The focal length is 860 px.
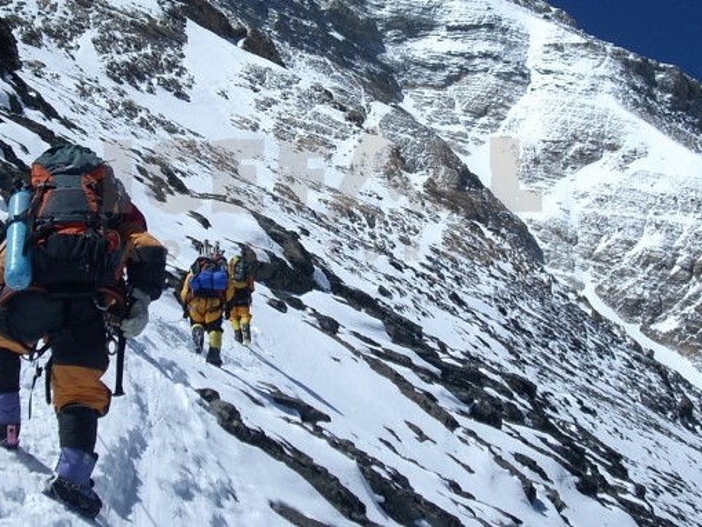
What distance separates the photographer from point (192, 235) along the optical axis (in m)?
21.5

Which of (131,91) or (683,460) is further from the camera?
(131,91)

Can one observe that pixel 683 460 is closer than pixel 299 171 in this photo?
Yes

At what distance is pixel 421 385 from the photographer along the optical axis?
19.0 metres

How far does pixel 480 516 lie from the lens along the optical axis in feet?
37.0

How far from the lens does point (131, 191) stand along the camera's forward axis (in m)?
23.5

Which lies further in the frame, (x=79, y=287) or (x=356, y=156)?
(x=356, y=156)

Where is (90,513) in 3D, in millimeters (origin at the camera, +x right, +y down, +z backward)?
(-1290, 1241, -4187)

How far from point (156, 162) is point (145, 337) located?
72.7ft

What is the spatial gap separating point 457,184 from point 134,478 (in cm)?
6001

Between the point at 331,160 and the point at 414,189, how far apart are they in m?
6.97

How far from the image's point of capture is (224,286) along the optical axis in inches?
451

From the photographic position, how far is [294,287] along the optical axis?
23.5 metres

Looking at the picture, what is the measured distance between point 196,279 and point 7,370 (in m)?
7.12

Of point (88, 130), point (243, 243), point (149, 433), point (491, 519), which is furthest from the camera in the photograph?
point (88, 130)

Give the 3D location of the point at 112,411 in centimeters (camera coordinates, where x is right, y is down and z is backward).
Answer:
(-167, 104, -592)

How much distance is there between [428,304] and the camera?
3543 cm

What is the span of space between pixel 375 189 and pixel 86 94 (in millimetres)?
21100

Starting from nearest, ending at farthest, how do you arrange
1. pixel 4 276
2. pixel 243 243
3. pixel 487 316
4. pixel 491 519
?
pixel 4 276, pixel 491 519, pixel 243 243, pixel 487 316

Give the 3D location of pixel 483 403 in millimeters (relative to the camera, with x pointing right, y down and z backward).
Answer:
(3009, 3199, -20028)

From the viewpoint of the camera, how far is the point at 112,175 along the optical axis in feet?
14.3

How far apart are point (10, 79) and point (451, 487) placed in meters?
23.2

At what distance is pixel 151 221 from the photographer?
20.5m
